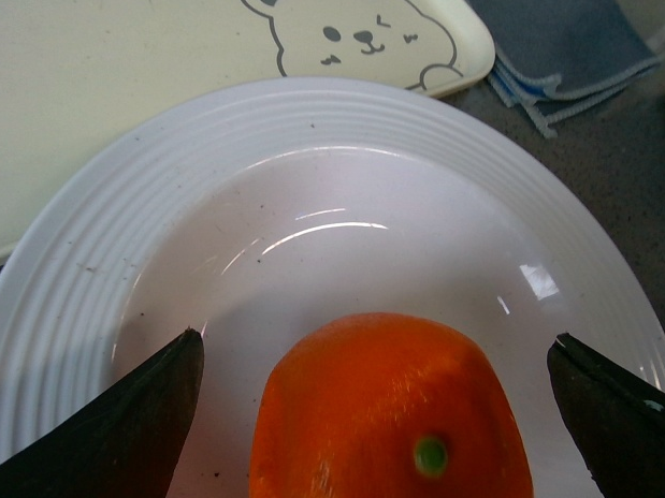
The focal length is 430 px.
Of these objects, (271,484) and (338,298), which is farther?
(338,298)

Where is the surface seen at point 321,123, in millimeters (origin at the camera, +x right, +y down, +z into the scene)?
(-4, -44, 153)

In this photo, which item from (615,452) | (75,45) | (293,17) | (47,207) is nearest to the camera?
(615,452)

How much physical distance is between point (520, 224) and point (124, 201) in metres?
0.138

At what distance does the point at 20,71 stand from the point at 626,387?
216 millimetres

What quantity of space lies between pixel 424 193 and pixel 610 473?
10.8cm

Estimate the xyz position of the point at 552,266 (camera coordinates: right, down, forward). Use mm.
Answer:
(84, 7, 162)

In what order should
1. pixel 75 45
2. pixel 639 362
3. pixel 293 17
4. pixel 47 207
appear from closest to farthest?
pixel 47 207 → pixel 639 362 → pixel 75 45 → pixel 293 17

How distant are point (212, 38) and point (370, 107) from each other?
0.091 meters

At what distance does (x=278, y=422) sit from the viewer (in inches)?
3.58

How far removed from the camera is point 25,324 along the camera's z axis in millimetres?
101

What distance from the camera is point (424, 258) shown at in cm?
16.8

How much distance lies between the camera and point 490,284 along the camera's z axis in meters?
0.165

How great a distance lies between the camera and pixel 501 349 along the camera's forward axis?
0.159 metres

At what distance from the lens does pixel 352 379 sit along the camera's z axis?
8.8cm

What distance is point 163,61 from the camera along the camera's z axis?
0.608 feet

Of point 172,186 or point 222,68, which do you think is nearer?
point 172,186

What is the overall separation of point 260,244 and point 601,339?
12.7cm

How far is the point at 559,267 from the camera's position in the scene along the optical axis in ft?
0.530

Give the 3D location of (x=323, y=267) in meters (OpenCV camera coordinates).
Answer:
(-0.003, 0.007, 0.156)

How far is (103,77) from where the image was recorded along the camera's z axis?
0.174m

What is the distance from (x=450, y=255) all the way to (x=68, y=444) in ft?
0.452

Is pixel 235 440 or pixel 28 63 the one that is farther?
pixel 28 63
